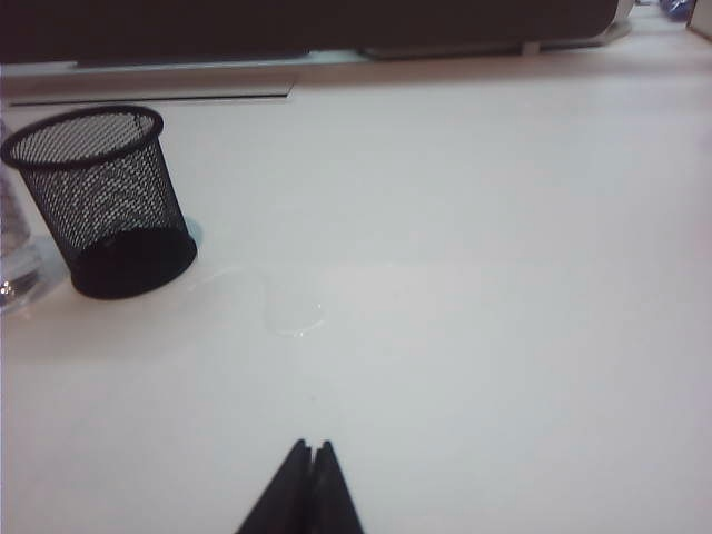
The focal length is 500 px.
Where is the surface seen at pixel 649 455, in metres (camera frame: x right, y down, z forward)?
(0.125, 0.083, 0.221)

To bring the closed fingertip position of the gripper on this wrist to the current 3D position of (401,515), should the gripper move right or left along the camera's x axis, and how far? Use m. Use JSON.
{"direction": "right", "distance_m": 0.025}

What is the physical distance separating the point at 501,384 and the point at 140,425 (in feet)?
0.587

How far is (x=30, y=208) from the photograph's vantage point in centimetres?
42.7

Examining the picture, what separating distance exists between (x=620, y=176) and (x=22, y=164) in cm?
42.6

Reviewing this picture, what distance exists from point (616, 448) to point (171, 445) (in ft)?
0.662

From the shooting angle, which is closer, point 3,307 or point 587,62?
point 3,307

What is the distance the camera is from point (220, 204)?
0.421 m

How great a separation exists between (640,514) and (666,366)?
8.8 cm

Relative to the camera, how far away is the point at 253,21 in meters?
0.699

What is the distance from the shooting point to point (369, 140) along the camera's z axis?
509mm

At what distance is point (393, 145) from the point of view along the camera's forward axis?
1.635 ft

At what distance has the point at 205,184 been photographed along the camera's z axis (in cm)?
45.0

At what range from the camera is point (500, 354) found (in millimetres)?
272

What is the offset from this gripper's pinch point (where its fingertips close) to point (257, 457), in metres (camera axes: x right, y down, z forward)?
(-0.039, 0.050, 0.134)

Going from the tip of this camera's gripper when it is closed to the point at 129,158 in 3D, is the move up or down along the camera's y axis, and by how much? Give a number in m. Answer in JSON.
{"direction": "up", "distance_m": 0.099}

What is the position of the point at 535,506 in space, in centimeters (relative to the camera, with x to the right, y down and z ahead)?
(7.0, 9.8, 20.6)

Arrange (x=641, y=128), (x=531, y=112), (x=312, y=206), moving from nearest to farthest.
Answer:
(x=312, y=206) → (x=641, y=128) → (x=531, y=112)

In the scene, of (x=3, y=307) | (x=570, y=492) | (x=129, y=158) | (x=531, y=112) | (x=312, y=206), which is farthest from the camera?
(x=531, y=112)

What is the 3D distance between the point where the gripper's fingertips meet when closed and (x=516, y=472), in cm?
15.3

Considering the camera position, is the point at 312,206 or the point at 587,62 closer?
the point at 312,206

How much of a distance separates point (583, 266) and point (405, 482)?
0.629ft

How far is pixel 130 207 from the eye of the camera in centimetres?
31.1

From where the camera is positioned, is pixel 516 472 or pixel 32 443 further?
pixel 32 443

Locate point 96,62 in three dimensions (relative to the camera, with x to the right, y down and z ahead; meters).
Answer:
(-0.408, -0.310, 0.779)

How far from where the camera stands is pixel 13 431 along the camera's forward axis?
0.249 m

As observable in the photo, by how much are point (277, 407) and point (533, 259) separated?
0.193 m
